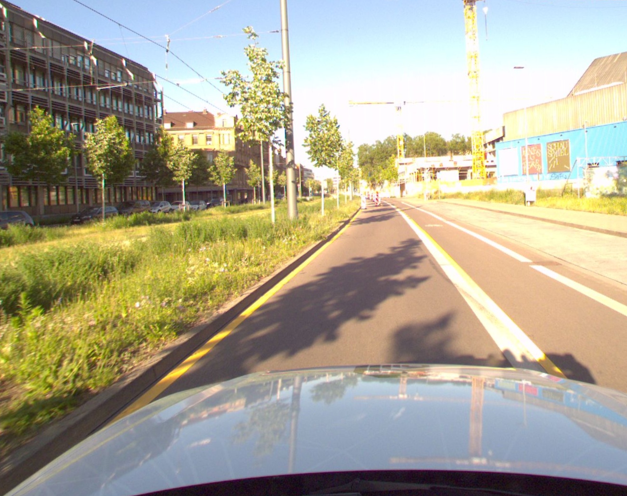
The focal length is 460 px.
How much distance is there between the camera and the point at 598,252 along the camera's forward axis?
9742mm

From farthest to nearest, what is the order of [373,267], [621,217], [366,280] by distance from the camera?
[621,217] → [373,267] → [366,280]

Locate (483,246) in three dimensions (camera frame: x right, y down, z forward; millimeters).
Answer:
(4552, -5, 11880)

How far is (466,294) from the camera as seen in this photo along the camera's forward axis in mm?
6593

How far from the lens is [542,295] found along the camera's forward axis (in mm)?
6384

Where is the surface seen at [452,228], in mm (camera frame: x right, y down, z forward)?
(5483, -720, 17530)

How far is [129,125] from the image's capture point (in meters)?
65.0

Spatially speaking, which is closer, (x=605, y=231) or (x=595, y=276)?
(x=595, y=276)

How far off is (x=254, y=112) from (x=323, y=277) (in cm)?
699

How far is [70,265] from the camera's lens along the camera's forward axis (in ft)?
27.7

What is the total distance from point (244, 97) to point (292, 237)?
14.0 feet

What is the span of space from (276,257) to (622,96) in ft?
269

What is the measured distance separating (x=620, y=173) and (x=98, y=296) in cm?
2880

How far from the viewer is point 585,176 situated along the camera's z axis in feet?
84.8

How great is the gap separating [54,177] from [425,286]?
129 feet

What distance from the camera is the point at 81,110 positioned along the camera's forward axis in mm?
56456

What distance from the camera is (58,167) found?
126 feet

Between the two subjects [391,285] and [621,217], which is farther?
[621,217]

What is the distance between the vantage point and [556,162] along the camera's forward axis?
60.5m

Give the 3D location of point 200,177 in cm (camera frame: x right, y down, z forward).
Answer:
(-1559, -1006, 6833)

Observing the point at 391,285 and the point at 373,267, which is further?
the point at 373,267

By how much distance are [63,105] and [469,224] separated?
50188 mm

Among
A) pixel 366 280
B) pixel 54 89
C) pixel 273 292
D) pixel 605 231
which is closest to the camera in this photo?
pixel 273 292
